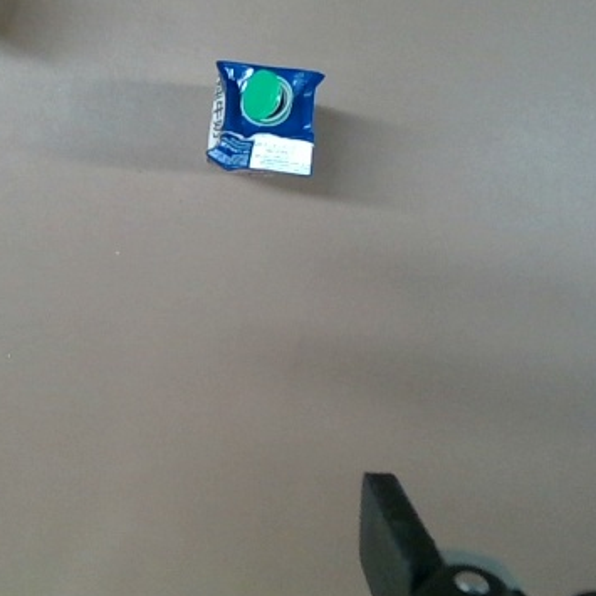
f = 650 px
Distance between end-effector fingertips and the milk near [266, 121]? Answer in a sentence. The gap is 11.8 inches.
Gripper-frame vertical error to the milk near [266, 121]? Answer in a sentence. You'd move 5.1 inches up.
